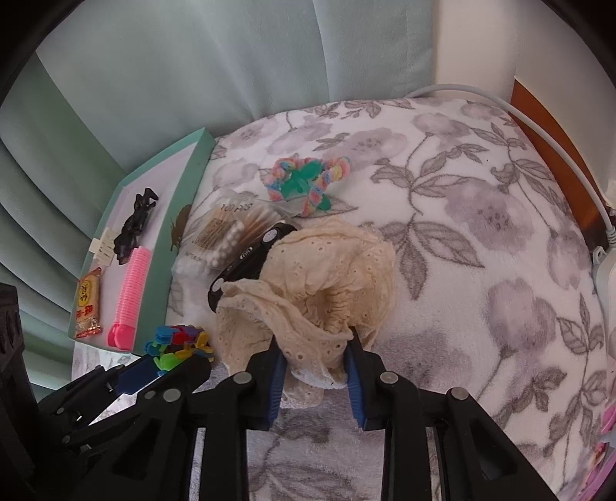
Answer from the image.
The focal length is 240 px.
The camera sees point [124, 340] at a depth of 157 mm.
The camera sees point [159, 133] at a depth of 257 mm.
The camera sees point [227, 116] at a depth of 254 mm.
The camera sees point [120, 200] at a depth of 315 mm.
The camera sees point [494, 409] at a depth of 87 mm.
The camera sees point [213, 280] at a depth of 149 mm.
